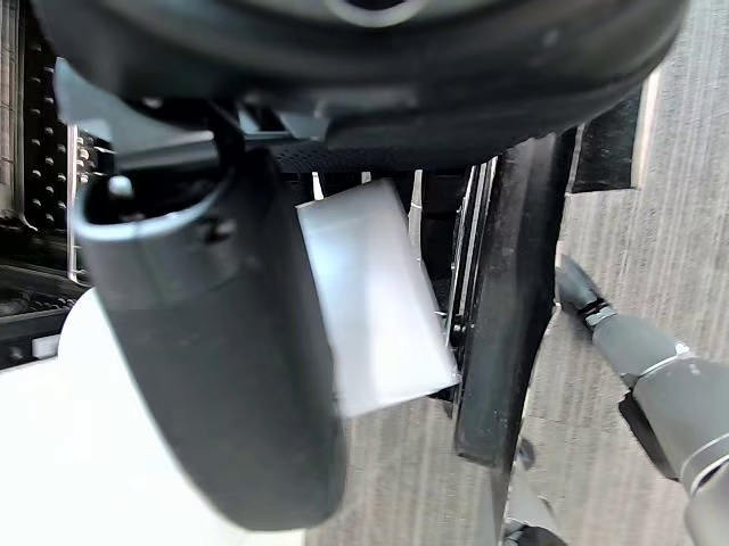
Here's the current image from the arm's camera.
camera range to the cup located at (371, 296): 4.2 inches
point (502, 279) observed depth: 4.6 inches
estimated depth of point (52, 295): 12.2 inches
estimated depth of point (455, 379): 4.5 inches
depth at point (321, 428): 2.7 inches
